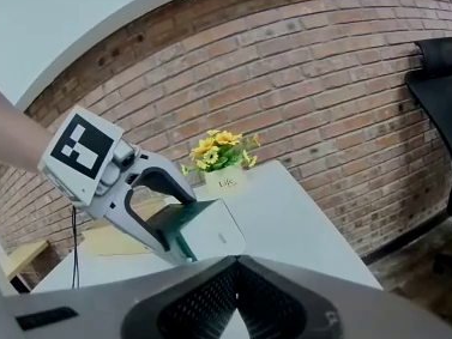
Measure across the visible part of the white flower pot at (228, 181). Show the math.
Physical size: about 11.9 cm
Edge pixels: (206, 186), (246, 176)
Size in pixels = sqrt((246 - 206)^2 + (186 - 176)^2) = 41 px
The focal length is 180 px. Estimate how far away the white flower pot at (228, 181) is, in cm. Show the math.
Distance = focal length * physical size / size in pixels = 180 * 11.9 / 41 = 52.2 cm
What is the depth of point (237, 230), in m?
0.235
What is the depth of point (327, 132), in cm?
64.1
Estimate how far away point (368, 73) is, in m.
0.571
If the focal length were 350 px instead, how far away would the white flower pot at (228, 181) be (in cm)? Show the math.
Distance = focal length * physical size / size in pixels = 350 * 11.9 / 41 = 101.6 cm
